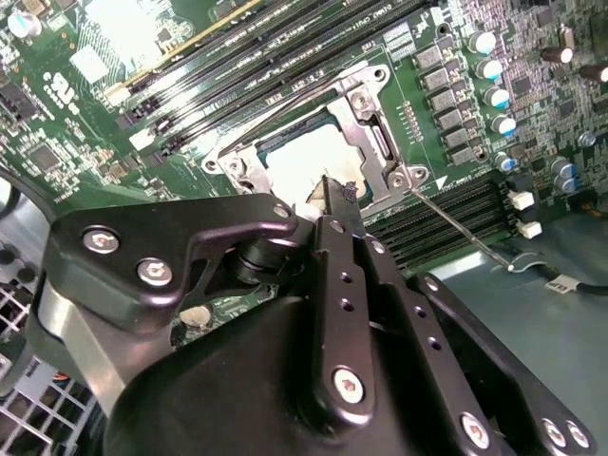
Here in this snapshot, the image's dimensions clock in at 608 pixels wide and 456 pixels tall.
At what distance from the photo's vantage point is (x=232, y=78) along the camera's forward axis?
0.171 m

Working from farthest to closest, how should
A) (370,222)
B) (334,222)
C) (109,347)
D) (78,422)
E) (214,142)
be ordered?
(78,422)
(370,222)
(214,142)
(334,222)
(109,347)

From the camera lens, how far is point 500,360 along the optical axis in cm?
9.5

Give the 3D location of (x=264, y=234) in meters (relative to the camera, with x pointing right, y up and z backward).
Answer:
(-0.011, -0.002, -0.104)

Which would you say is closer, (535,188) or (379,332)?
(379,332)

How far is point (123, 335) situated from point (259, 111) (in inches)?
5.29

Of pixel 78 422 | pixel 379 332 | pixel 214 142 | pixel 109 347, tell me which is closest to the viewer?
pixel 109 347

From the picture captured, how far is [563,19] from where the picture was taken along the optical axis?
0.530ft

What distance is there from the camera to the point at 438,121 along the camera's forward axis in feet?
0.588

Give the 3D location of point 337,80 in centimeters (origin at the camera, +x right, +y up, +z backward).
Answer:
(1.6, 6.7, -17.3)

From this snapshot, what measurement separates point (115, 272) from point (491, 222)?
0.200 metres

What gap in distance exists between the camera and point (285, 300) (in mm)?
87

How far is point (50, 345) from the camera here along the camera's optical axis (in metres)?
0.077

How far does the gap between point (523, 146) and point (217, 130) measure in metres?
0.154

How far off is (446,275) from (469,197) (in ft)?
0.167

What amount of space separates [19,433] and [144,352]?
0.690 ft

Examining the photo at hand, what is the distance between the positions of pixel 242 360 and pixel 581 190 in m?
0.217

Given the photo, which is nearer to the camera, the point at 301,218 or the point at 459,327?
the point at 459,327

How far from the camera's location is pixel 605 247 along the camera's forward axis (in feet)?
0.603

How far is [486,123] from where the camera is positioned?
184 mm

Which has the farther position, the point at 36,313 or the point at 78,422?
the point at 78,422

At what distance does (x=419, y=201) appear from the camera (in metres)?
0.207

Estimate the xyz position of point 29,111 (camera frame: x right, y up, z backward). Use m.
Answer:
(-0.133, 0.056, -0.181)
